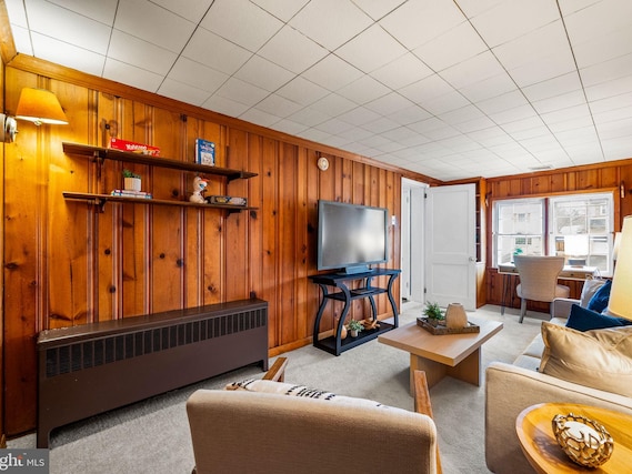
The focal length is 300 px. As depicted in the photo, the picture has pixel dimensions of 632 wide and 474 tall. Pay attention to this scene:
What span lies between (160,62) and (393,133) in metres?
2.18

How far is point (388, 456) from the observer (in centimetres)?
67

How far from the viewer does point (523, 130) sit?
2.95 metres

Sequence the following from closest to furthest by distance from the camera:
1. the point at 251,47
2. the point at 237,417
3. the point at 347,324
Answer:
the point at 237,417
the point at 251,47
the point at 347,324

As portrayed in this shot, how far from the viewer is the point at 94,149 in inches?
78.5

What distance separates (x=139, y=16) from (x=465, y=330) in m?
3.03

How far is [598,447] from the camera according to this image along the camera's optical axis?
2.75 feet

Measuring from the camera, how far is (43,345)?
1777 millimetres

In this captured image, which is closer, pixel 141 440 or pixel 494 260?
pixel 141 440

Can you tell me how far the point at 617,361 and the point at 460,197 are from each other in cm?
409

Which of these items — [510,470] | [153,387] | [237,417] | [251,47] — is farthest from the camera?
[153,387]

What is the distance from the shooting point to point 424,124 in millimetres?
2860

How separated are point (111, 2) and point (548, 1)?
207cm

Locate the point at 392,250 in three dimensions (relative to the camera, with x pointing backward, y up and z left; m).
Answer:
(-4.61, -0.21, -1.22)

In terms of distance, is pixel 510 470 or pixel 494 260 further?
pixel 494 260

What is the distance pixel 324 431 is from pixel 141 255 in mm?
2194

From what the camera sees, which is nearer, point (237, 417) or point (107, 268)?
point (237, 417)

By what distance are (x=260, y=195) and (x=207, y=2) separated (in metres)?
1.75

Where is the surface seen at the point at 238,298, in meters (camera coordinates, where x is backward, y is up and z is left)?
(-2.90, -0.59, 0.74)

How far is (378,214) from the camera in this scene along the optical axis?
3.87 metres

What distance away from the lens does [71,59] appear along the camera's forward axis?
1952mm

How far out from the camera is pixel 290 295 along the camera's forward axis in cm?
329

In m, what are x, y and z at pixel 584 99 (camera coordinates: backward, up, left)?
(-2.27, 1.10, -2.15)
